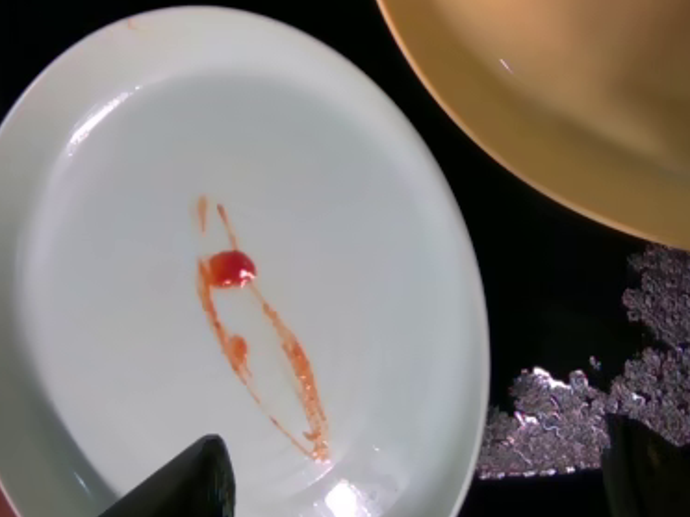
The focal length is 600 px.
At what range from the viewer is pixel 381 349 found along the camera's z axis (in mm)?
165

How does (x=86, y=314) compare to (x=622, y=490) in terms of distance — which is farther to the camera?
(x=86, y=314)

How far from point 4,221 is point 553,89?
0.183 meters

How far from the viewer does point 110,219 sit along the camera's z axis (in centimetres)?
20.6

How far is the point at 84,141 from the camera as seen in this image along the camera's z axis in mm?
204

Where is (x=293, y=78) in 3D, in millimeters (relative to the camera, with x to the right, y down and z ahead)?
(-13, -48, 162)

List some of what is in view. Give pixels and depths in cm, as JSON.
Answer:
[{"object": "round tray", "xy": [540, 304], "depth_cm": 15.4}, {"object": "smeared blue plate", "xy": [190, 260], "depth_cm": 19.3}]

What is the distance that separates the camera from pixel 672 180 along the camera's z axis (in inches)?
4.89

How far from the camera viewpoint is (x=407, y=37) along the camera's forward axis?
0.138 m

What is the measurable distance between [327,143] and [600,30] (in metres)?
0.073

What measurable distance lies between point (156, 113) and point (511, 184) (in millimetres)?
109

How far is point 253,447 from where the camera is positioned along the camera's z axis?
0.192 m

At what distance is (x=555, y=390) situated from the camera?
0.156 metres

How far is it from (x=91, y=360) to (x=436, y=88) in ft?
0.515

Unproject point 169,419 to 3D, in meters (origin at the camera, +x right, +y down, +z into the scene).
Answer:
(-0.058, 0.054, 0.207)

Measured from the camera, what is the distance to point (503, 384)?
0.164m

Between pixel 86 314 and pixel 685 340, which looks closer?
pixel 685 340

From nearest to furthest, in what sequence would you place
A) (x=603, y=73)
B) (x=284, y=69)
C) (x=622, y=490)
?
(x=622, y=490) → (x=603, y=73) → (x=284, y=69)
